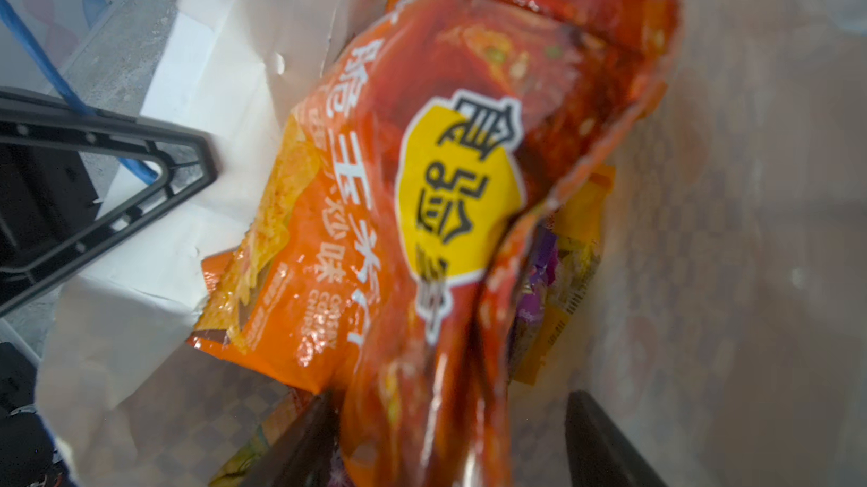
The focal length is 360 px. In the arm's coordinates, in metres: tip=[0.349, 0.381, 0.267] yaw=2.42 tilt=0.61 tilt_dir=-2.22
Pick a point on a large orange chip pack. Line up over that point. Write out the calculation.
Large orange chip pack: pixel (401, 223)
Spot straight below the gripper: (438, 414)
Error right in the picture ≈ -0.006 m
Error up in the picture ≈ 0.044 m
Picture right, in the arm's axes = (cos(yaw), sin(yaw)) = (cos(2.42), sin(2.42)) = (-0.751, 0.661)
Picture up, in the arm's axes = (-sin(yaw), cos(yaw)) = (-0.661, -0.751)
Move = error right × picture right + error up × picture up = -0.006 × (-0.751, 0.661) + 0.044 × (-0.661, -0.751) = (-0.025, -0.037) m
Goal = tip + move = (0.349, 0.381) + (-0.025, -0.037) = (0.324, 0.344) m
Distance to move = √((-0.025)² + (-0.037)²) = 0.045 m
Lined up to begin with (within 0.02 m)? 0.045 ≥ 0.02, so no
